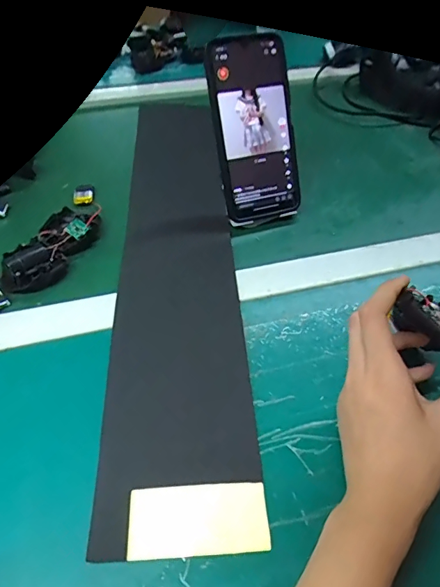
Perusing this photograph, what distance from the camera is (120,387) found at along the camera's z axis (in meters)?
0.332

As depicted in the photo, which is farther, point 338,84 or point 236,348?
point 338,84

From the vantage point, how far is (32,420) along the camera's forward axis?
0.322 meters

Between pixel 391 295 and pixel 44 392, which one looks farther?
pixel 44 392

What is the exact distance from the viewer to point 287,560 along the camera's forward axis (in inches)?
10.44

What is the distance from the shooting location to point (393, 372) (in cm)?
26.1

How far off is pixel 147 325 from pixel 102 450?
0.107 meters

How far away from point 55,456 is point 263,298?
0.679ft

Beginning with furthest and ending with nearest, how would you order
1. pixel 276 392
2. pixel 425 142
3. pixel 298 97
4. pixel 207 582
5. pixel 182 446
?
pixel 298 97
pixel 425 142
pixel 276 392
pixel 182 446
pixel 207 582

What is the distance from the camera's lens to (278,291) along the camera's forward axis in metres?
0.402

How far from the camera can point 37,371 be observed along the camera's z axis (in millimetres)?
348

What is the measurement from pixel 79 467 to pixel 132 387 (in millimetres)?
63

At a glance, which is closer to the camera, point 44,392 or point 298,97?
point 44,392

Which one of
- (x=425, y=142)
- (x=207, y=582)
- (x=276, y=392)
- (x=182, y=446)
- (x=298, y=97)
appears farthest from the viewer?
(x=298, y=97)

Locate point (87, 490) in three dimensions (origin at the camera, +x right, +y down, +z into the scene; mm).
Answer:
(-85, 127, 289)

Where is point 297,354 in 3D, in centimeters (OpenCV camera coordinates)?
(6.3, 4.9, 36.2)

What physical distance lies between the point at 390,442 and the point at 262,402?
4.07 inches

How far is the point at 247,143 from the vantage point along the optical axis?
452mm

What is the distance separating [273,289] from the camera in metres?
0.403

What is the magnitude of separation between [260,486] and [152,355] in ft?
0.414

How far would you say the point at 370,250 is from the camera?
17.40 inches

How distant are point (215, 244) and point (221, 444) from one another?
0.660 feet

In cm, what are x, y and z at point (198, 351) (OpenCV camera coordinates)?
(-1.7, 4.6, 35.6)
